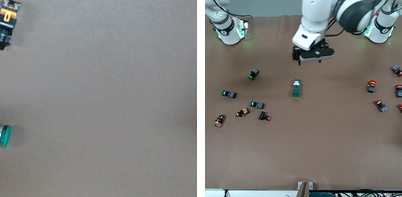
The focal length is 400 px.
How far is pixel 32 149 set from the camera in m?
0.649

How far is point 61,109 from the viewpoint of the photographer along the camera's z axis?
648 mm

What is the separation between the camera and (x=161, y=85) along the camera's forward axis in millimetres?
669

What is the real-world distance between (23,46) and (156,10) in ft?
0.705

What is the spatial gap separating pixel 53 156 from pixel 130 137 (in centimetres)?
13.0

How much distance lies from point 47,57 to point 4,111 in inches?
4.42

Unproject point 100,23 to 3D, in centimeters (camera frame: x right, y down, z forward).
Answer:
(0.1, -11.7, 64.0)

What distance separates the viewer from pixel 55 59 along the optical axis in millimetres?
636

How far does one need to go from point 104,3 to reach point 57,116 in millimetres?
194

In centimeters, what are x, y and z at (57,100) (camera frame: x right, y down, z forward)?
(-6.8, 0.3, 64.5)

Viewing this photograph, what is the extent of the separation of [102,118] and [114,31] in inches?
5.59

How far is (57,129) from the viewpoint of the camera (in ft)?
2.138

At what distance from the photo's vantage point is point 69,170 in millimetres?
664

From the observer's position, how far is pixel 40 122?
645 millimetres

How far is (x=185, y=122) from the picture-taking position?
0.684 metres

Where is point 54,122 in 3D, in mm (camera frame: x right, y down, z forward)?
(-73, 39, 649)

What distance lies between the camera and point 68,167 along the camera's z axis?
66.4 cm
